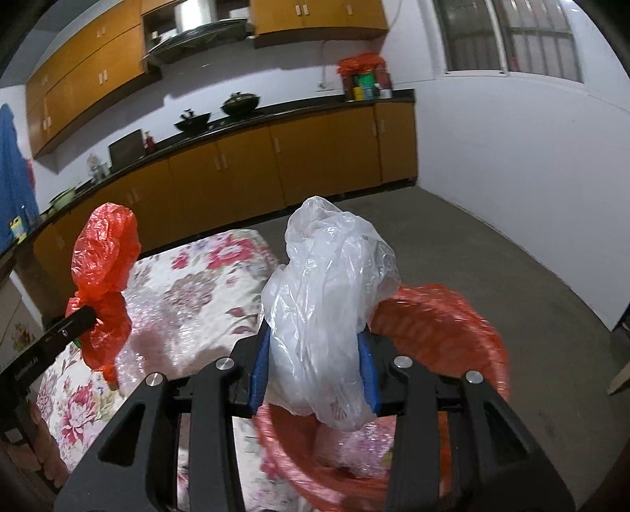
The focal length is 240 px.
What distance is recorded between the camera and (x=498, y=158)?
1.021m

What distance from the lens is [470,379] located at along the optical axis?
0.061 meters

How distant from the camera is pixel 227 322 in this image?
1.068 feet

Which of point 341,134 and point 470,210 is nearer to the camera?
point 470,210

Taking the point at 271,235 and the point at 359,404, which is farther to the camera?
the point at 271,235

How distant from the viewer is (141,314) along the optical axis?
0.324 m

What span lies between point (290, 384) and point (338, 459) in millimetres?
314

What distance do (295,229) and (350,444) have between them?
36.8cm

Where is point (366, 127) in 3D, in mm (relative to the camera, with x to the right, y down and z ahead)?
(391, -960, 1605)

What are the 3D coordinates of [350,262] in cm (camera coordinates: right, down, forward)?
(1.6, 0.3, 10.7)

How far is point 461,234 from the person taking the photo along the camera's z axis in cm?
126.1

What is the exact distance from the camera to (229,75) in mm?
1589

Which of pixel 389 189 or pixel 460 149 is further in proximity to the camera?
pixel 389 189

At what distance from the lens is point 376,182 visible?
1867mm

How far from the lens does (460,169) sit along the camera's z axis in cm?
138.5

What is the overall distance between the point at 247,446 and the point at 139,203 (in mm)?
1887

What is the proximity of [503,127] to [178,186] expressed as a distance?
2.121 meters

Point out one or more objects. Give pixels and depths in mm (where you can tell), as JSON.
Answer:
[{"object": "grey concrete floor", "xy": [512, 276], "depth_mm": 899}, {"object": "red-lined bin", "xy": [445, 327], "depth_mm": 279}, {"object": "clear white plastic bag", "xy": [331, 299]}]
